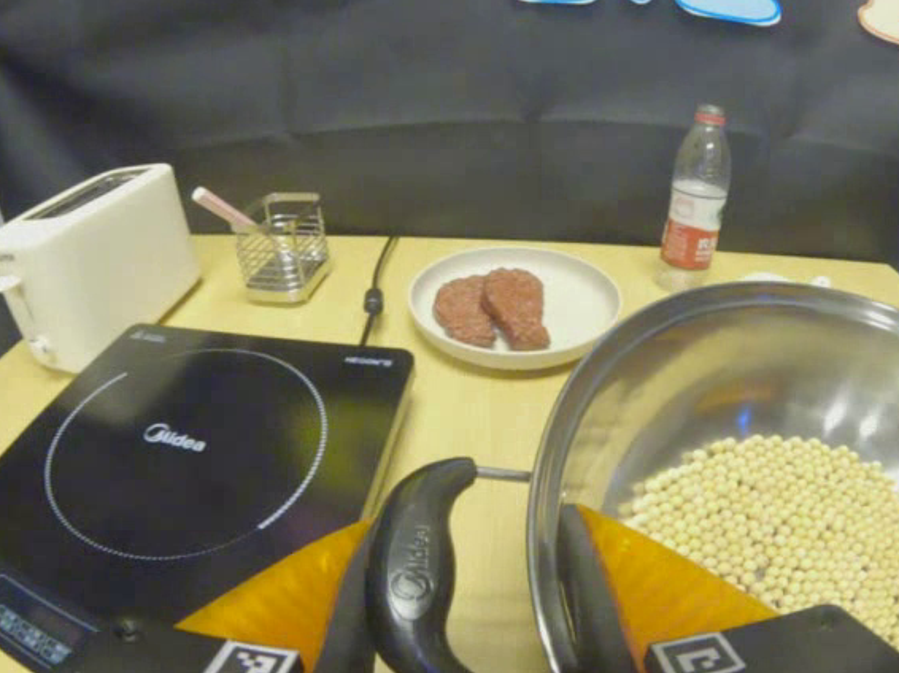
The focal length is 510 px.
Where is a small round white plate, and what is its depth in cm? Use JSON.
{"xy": [582, 294], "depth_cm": 52.7}
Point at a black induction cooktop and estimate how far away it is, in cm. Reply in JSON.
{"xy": [200, 457], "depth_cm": 27.2}
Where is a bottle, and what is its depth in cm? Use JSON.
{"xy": [701, 175], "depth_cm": 46.4}
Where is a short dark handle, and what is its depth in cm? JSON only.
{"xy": [412, 569], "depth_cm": 10.5}
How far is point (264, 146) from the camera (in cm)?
62.2
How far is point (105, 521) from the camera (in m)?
0.21
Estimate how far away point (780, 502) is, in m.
0.21
